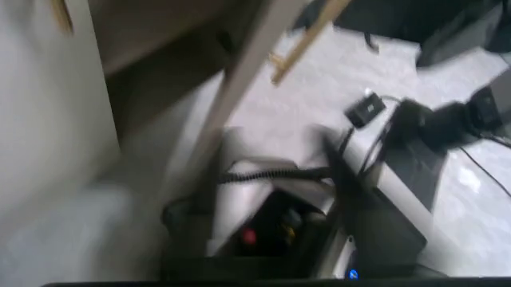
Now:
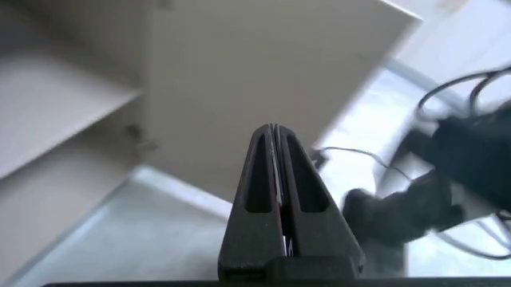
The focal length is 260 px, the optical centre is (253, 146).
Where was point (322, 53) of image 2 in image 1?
out of view
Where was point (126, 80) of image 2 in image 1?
out of view
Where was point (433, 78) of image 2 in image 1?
out of view
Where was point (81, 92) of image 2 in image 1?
out of view
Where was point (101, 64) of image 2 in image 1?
out of view
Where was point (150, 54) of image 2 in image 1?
out of view
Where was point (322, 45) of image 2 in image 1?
out of view
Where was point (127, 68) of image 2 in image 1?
out of view
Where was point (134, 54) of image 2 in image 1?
out of view
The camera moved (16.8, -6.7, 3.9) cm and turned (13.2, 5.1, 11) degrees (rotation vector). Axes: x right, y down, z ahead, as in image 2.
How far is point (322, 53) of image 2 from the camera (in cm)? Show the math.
Match in image 1: out of view, so can't triangulate
Depth ~ 39.4 cm
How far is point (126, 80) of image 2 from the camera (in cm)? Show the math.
Match in image 1: out of view, so can't triangulate
Depth ~ 56.6 cm
